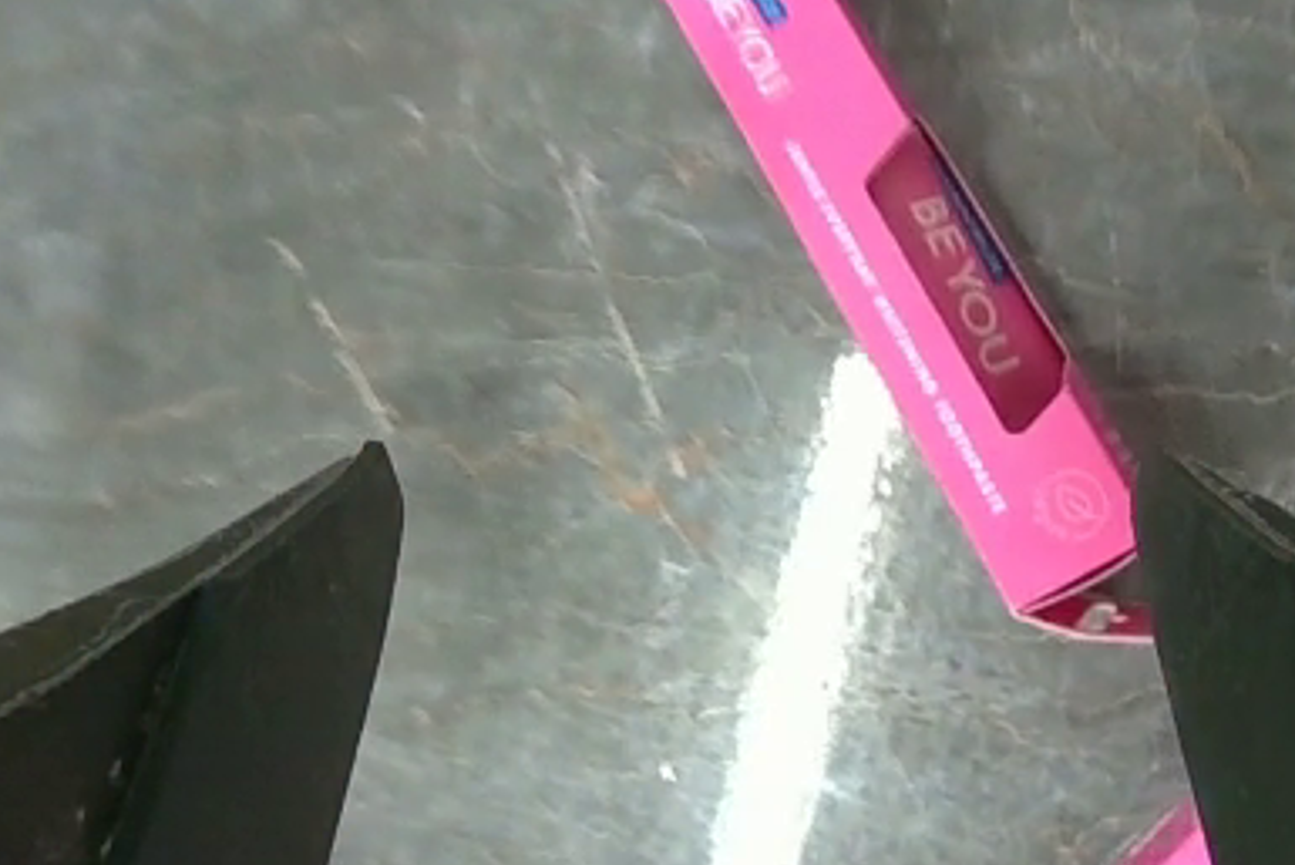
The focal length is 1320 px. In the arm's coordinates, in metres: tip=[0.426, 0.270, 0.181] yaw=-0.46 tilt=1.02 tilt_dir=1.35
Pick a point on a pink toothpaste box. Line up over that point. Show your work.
Pink toothpaste box: at (933, 297)
Spot straight below the gripper: (992, 468)
Error right in the picture ≈ -0.012 m
Error up in the picture ≈ 0.034 m
Picture right, in the arm's axes = (cos(yaw), sin(yaw)) = (cos(-0.46), sin(-0.46)) = (0.896, -0.444)
Picture up, in the arm's axes = (-sin(yaw), cos(yaw)) = (0.444, 0.896)
Move = error right · picture right + error up · picture up = -0.012 · (0.896, -0.444) + 0.034 · (0.444, 0.896) = (0.004, 0.036) m
Goal = tip + move = (0.426, 0.270) + (0.004, 0.036) = (0.430, 0.306) m
Length of the move = √(0.004² + 0.036²) = 0.036 m
Lined up before moving (within 0.02 m)? 0.036 ≥ 0.02, so no
